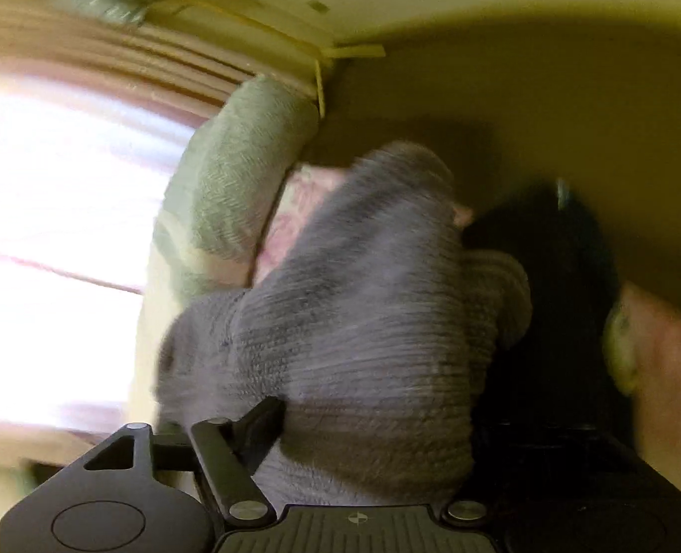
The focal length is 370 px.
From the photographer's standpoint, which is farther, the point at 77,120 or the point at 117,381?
the point at 117,381

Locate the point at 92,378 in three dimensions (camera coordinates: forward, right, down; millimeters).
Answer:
(1475, -1237, 475)

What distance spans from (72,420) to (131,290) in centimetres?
83.9

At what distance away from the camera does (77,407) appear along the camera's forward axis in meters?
1.461

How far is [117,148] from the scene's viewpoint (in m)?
1.086

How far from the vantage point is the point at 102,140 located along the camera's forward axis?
1047 millimetres

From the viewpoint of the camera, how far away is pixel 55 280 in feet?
4.052

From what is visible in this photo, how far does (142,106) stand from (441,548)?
1.362 meters

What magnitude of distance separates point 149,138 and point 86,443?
5.347 feet

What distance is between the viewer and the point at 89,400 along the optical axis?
1.489 m

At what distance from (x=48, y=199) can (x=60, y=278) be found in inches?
14.03

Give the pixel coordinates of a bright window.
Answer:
(50, 249)

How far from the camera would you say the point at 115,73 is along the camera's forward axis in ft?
3.073

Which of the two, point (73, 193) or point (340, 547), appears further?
point (73, 193)

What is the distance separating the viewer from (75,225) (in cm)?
119.2

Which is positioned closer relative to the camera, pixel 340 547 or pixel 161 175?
pixel 340 547

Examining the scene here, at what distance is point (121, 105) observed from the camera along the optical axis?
998 mm

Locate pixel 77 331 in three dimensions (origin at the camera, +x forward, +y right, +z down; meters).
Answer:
(1.367, -1.216, 0.225)
